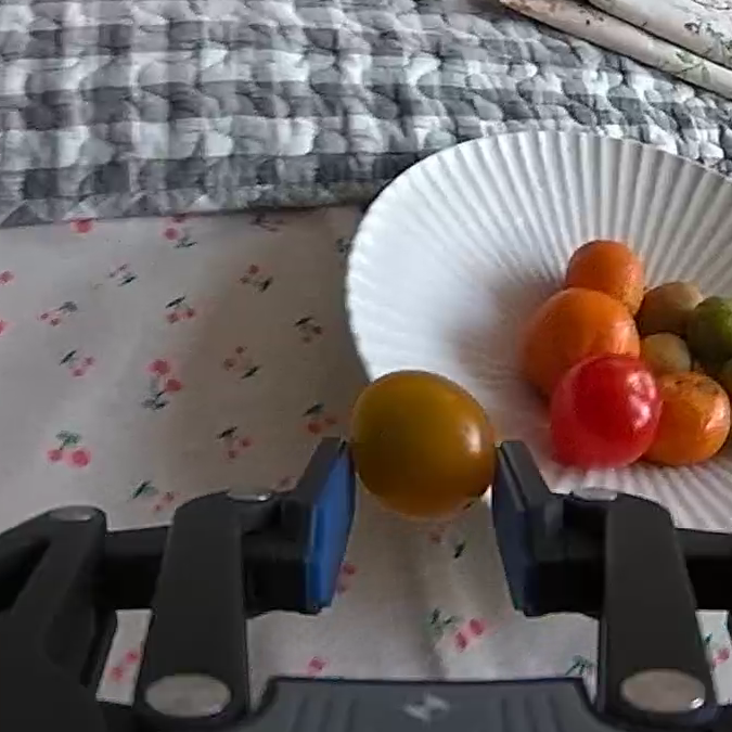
Question: Pick the nearer of the yellow tomato at pixel x=420, y=432 and the red tomato at pixel x=606, y=408.
1) the yellow tomato 2) the red tomato
Answer: 1

Question: Please compute the straight-line distance between the yellow tomato at pixel x=420, y=432 and the red tomato at pixel x=606, y=408.
1) 27.4 centimeters 2) 11.5 centimeters 3) 17.7 centimeters
Answer: 2

Question: Width of the yellow tomato at pixel x=420, y=432 please. Use cm.
Answer: 2.7 centimeters

